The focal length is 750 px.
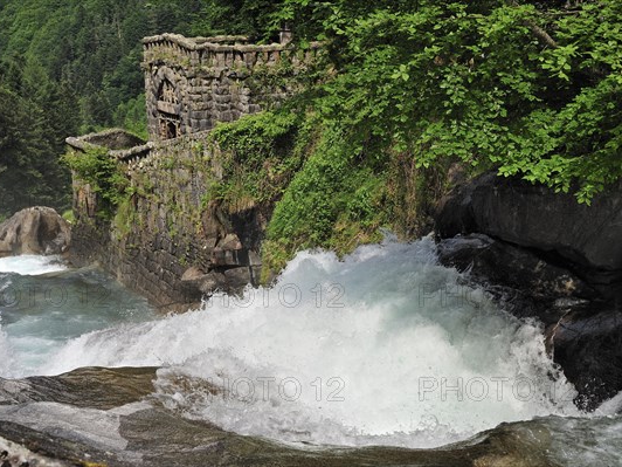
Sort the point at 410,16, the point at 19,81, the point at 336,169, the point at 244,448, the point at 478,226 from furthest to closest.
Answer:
the point at 19,81, the point at 336,169, the point at 478,226, the point at 410,16, the point at 244,448

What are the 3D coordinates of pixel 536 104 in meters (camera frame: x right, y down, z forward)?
(3.11, -1.78, 10.43)

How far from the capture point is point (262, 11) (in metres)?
26.6

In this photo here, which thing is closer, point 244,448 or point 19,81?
point 244,448

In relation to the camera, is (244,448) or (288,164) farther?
(288,164)

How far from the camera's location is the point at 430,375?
10856 mm

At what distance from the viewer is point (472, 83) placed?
411 inches

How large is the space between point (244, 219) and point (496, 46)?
445 inches

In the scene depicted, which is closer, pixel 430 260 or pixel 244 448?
pixel 244 448

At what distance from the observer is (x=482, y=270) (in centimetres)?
1200

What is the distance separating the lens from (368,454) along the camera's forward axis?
7518 mm

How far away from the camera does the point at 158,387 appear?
970 cm

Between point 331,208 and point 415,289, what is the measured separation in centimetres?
549

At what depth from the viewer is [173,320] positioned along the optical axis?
14.1 m

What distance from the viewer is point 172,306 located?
21.0 meters

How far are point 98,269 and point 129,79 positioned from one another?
188 feet

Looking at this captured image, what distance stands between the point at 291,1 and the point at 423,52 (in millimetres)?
2634

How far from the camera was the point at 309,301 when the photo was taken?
13.7m

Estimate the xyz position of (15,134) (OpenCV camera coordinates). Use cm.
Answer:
(-1941, -653, 4902)

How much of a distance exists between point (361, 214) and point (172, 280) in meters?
7.00

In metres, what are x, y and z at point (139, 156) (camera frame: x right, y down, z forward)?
(-5.32, -2.40, 23.23)

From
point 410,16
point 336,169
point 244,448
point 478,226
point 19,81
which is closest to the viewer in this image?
point 244,448

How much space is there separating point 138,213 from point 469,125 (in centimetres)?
1512
